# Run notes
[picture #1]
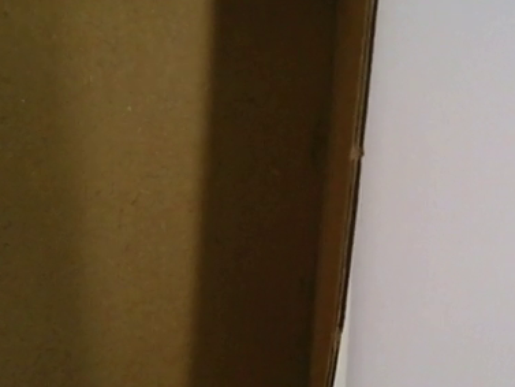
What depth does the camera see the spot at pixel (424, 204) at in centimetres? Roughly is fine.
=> From where the picture was taken, the spot at pixel (424, 204) is about 49 centimetres away.
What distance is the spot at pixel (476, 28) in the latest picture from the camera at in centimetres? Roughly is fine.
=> The spot at pixel (476, 28) in the latest picture lies at roughly 46 centimetres from the camera.
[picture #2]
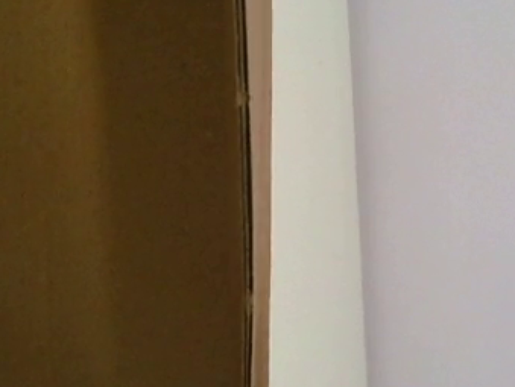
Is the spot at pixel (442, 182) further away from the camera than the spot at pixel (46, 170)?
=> yes
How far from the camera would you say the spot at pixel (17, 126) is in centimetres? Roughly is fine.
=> In camera coordinates, the spot at pixel (17, 126) has a depth of 12 centimetres.
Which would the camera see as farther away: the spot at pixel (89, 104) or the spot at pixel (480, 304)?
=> Seen from the camera, of the spot at pixel (89, 104) and the spot at pixel (480, 304) the further one is the spot at pixel (480, 304).
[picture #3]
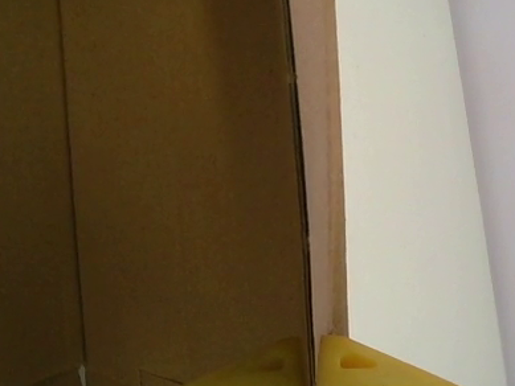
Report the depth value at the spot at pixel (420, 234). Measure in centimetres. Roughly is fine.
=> The spot at pixel (420, 234) has a depth from the camera of 40 centimetres.
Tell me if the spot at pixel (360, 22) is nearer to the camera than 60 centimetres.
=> yes
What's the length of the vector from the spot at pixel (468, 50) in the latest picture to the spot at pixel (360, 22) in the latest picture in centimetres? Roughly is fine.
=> The distance from the spot at pixel (468, 50) in the latest picture to the spot at pixel (360, 22) in the latest picture is 21 centimetres.
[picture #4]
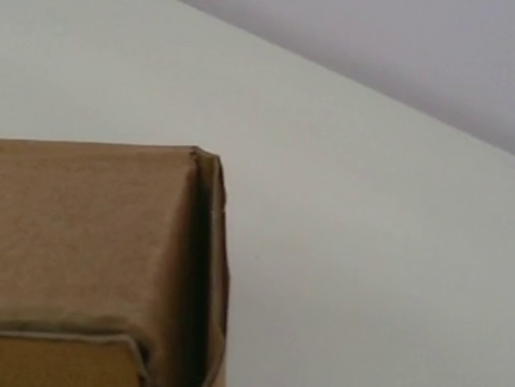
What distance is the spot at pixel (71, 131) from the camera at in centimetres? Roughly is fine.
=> Seen from the camera, the spot at pixel (71, 131) lies at a depth of 36 centimetres.
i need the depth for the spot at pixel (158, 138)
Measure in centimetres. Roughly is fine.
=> From where the picture was taken, the spot at pixel (158, 138) is about 38 centimetres away.
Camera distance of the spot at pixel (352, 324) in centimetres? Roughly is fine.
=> Along the camera's viewing axis, the spot at pixel (352, 324) is 33 centimetres out.
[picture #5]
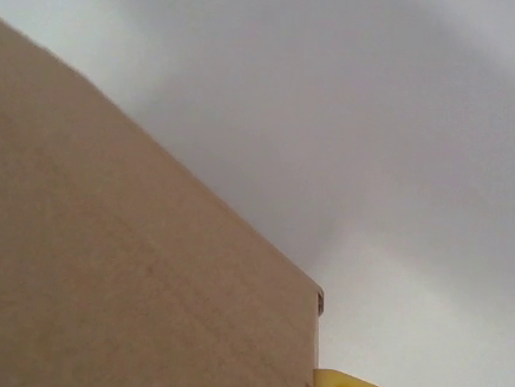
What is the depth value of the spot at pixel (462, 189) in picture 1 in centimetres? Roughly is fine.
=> The depth of the spot at pixel (462, 189) in picture 1 is 47 centimetres.
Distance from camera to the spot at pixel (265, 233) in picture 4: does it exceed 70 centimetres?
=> no
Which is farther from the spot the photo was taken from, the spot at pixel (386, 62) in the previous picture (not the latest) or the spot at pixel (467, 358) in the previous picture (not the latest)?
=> Ranking the spot at pixel (386, 62) in the previous picture (not the latest) and the spot at pixel (467, 358) in the previous picture (not the latest) by depth, the farther comes out as the spot at pixel (386, 62) in the previous picture (not the latest).
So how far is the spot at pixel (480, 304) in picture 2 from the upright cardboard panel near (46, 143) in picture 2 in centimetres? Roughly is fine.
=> The distance from the spot at pixel (480, 304) in picture 2 to the upright cardboard panel near (46, 143) in picture 2 is 49 centimetres.
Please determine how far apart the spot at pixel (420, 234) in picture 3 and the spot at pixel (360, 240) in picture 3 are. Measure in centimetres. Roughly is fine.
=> The spot at pixel (420, 234) in picture 3 and the spot at pixel (360, 240) in picture 3 sit about 10 centimetres from each other.
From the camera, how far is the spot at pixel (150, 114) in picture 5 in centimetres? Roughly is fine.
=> The spot at pixel (150, 114) in picture 5 has a depth from the camera of 26 centimetres.
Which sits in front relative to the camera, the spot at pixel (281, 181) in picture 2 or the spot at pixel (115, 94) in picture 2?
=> Looking at the spot at pixel (281, 181) in picture 2 and the spot at pixel (115, 94) in picture 2, what sits nearer the lens is the spot at pixel (115, 94) in picture 2.
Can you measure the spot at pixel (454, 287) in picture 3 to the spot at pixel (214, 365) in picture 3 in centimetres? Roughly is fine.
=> As the crow flies, the spot at pixel (454, 287) in picture 3 to the spot at pixel (214, 365) in picture 3 is 39 centimetres.
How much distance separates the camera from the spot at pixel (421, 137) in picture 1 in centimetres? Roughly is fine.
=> The z-distance from the camera to the spot at pixel (421, 137) in picture 1 is 49 centimetres.
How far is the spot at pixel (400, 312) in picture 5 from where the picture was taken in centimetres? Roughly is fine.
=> Looking through the camera, the spot at pixel (400, 312) in picture 5 is about 24 centimetres away.
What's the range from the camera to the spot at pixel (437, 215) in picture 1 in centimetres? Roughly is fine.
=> The camera sees the spot at pixel (437, 215) in picture 1 at a depth of 48 centimetres.
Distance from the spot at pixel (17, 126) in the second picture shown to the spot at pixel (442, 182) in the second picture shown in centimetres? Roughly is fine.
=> The actual distance between the spot at pixel (442, 182) in the second picture shown and the spot at pixel (17, 126) in the second picture shown is close to 45 centimetres.
